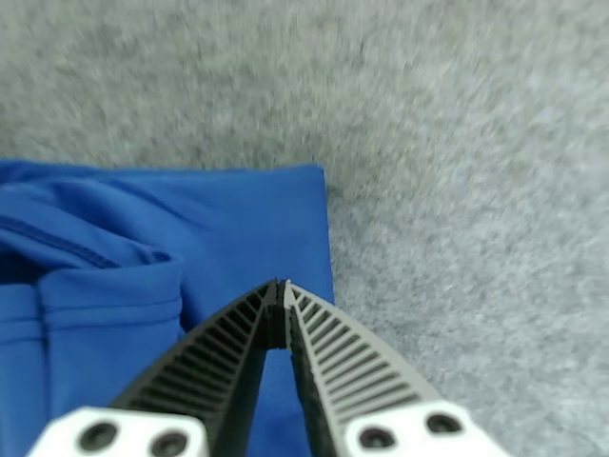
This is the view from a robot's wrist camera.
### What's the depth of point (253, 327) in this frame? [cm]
It's roughly 10.9 cm from the lens.

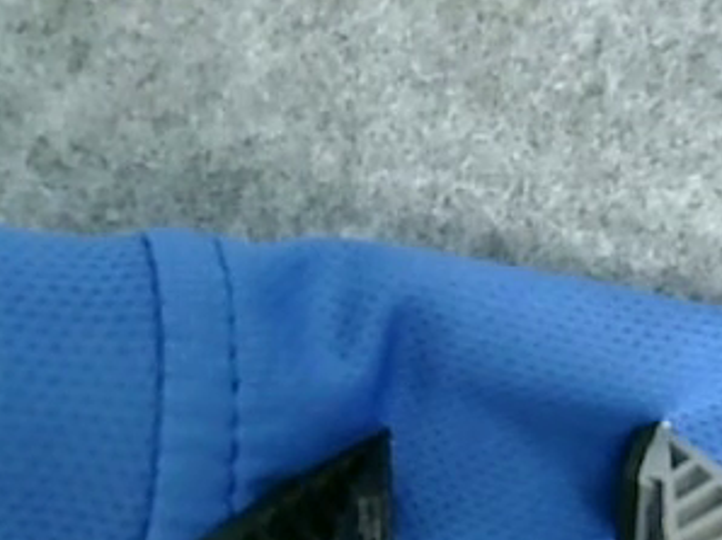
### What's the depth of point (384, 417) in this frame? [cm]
It's roughly 12.7 cm from the lens.

